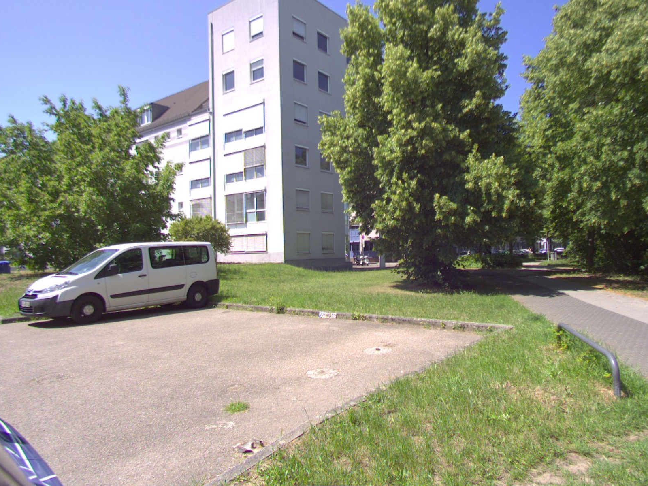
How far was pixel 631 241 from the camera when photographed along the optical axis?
21.5 meters

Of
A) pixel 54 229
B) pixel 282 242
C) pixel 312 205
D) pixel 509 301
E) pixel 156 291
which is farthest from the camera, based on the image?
pixel 312 205

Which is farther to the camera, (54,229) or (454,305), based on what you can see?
(54,229)

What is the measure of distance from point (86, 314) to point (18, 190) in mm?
12279

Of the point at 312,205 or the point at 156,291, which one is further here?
the point at 312,205

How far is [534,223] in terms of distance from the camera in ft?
43.9

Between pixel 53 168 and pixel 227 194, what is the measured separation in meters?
13.9

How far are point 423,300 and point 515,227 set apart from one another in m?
4.23

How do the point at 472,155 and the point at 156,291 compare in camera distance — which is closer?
the point at 156,291

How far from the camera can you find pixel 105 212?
57.4ft

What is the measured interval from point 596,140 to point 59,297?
15.2 metres

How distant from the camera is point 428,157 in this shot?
494 inches

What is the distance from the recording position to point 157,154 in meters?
19.7

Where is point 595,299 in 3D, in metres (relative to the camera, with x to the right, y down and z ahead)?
(7.20, 1.45, 10.53)

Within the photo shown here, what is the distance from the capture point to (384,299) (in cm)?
1113

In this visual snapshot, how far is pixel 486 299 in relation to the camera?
33.9 feet

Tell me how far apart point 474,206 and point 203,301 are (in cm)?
869

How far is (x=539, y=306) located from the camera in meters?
9.65

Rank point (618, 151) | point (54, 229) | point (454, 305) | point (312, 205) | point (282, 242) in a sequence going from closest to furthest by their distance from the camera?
point (454, 305) → point (618, 151) → point (54, 229) → point (282, 242) → point (312, 205)

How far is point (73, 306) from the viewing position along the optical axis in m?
9.38

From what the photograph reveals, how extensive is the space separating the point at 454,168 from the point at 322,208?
1842 cm

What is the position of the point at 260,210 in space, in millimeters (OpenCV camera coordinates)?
(-4548, -2244, 29240)

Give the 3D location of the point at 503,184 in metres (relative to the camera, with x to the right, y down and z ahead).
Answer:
(5.51, -1.73, 12.22)
